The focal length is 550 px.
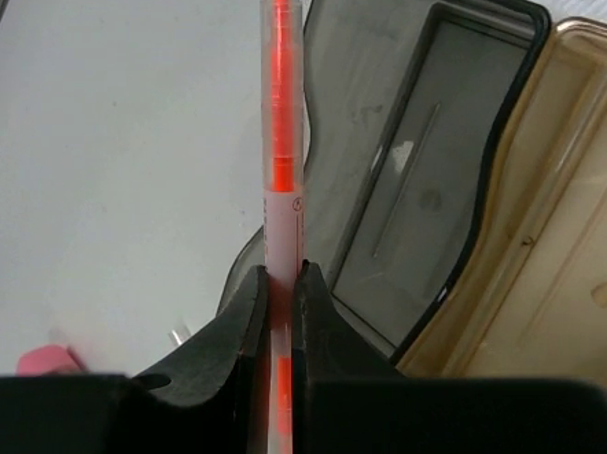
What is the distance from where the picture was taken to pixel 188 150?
1.069ft

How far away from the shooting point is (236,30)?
287 mm

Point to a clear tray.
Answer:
(415, 147)

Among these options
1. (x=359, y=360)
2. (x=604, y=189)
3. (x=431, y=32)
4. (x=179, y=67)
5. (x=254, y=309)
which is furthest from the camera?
(x=179, y=67)

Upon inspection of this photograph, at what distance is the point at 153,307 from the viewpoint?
37.3cm

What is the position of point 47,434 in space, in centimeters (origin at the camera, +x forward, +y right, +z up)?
(3.2, -1.5, -1.2)

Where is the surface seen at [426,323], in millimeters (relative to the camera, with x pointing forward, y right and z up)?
(182, 41, -32)

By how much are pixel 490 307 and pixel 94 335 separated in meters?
0.324

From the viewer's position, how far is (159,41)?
328 mm

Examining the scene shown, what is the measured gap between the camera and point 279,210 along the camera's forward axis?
128 millimetres

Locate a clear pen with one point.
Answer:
[279,104]

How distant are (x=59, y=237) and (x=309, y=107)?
319 mm

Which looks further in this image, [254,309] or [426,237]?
[426,237]

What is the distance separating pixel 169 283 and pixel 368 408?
0.338 m

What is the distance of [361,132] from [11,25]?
375mm

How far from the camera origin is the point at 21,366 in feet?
1.499

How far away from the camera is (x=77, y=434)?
3.2 cm

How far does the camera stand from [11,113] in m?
0.468

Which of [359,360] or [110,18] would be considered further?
[110,18]
